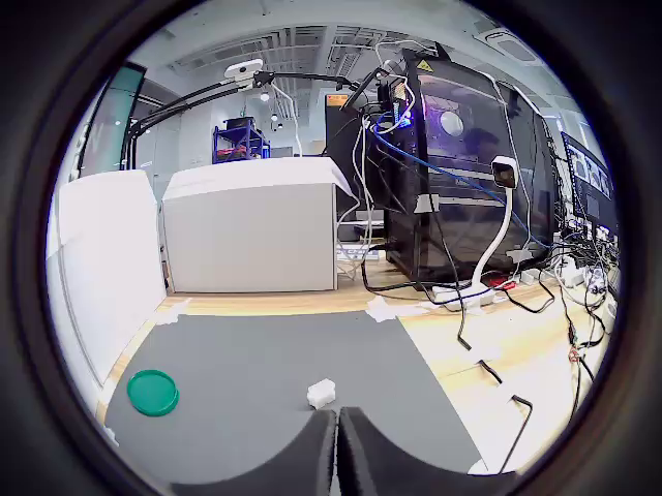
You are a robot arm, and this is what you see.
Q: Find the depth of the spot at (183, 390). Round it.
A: Approximately 10 inches.
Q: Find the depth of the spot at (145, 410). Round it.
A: Approximately 7 inches.
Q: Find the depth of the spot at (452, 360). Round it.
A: Approximately 12 inches.
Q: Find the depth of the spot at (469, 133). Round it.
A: Approximately 18 inches.
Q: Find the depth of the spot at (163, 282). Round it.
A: Approximately 19 inches.
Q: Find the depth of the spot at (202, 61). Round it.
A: Approximately 118 inches.
